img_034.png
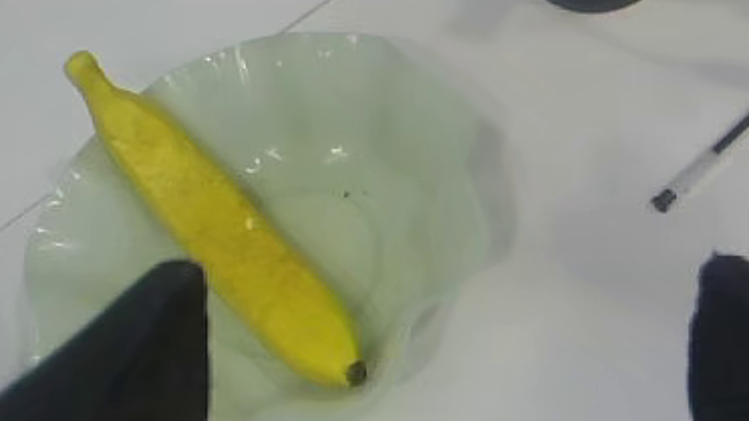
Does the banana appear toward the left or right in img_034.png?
left

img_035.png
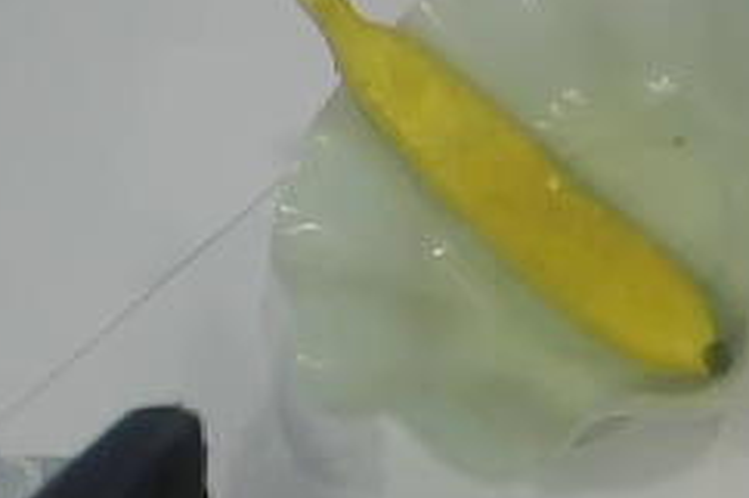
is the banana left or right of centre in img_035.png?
right

